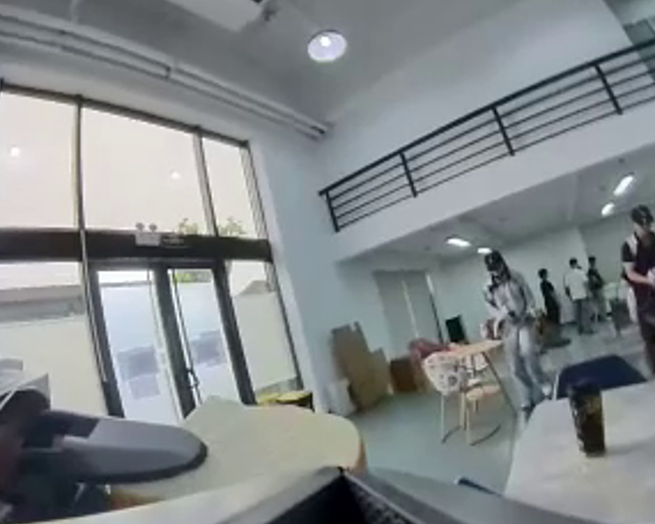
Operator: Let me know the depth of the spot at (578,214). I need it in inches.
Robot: 208.1 in.
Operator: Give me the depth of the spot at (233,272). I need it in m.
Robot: 4.457 m.
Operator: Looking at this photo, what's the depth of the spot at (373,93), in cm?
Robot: 540.3 cm.
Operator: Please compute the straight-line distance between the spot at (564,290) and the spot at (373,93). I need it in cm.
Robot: 491.3 cm.
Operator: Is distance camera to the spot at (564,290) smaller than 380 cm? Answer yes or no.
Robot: No.
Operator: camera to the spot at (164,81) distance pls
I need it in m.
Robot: 4.088 m.
